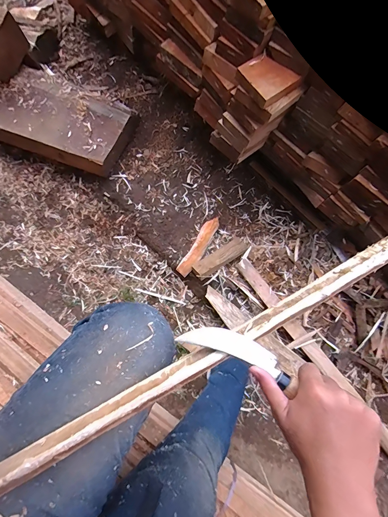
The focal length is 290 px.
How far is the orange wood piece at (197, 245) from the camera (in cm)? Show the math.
Endpoints: (217, 217), (181, 275)
Actual span: about 25.9 cm
Apparent span = sqrt((217 - 181)^2 + (275 - 217)^2) = 68 px
Depth = focal length * actual span / apparent span = 290 * 25.9 / 68 = 110.5 cm
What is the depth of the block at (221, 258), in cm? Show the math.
Endpoints: (195, 274), (245, 241)
Actual span: about 22.2 cm
Apparent span = sqrt((245 - 195)^2 + (274 - 241)^2) = 60 px
Depth = focal length * actual span / apparent span = 290 * 22.2 / 60 = 107.3 cm
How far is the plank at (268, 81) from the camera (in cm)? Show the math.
Endpoints: (252, 98), (293, 71)
Actual span: about 12.6 cm
Apparent span = sqrt((293 - 252)^2 + (98 - 71)^2) = 49 px
Depth = focal length * actual span / apparent span = 290 * 12.6 / 49 = 74.6 cm
